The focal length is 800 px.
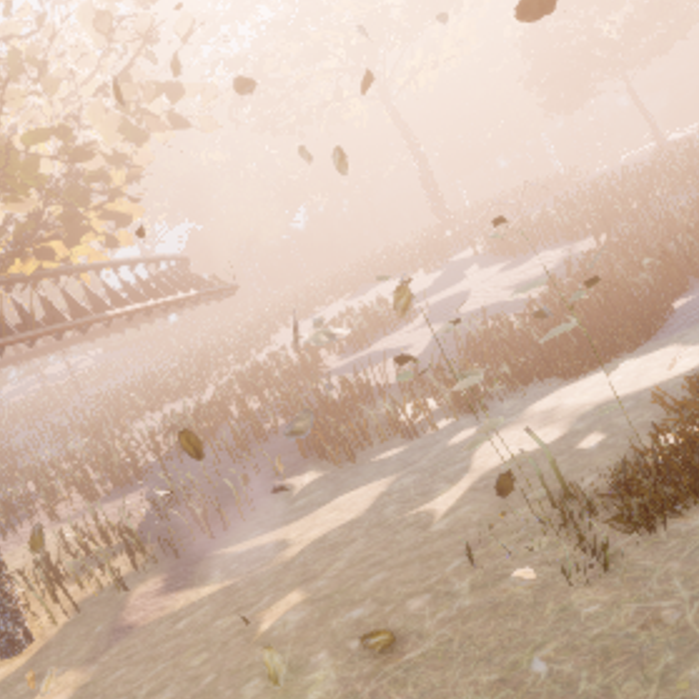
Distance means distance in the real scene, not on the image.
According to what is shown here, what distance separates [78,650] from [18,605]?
2436 mm

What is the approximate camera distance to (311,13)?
40.0 metres

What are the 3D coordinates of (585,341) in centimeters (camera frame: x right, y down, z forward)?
(498, -15, 1843)

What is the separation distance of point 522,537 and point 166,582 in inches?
369

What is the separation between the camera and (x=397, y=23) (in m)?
41.4

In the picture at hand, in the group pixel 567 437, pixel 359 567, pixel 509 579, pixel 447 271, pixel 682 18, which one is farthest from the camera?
pixel 682 18

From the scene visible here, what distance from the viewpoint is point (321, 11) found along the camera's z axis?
39297mm

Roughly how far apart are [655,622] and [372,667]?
8.98 ft

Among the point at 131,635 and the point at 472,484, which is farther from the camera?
the point at 131,635

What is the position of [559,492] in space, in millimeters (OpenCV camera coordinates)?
(2402, 1693, 9917)

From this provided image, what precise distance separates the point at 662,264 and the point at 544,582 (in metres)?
15.0

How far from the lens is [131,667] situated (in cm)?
1219

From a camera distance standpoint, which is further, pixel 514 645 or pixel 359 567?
pixel 359 567

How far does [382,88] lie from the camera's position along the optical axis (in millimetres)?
46565

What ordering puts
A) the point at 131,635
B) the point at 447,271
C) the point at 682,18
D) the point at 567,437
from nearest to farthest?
the point at 567,437 → the point at 131,635 → the point at 447,271 → the point at 682,18

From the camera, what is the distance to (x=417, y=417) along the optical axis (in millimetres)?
18607

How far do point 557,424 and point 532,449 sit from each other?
0.98m

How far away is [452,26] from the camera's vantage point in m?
49.5

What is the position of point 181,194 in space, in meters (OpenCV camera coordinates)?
(-16.78, -15.19, 77.03)

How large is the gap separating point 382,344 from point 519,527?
19.5 meters

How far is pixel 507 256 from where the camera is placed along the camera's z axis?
34402 mm

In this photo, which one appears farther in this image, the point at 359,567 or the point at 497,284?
the point at 497,284

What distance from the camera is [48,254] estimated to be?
19992 mm
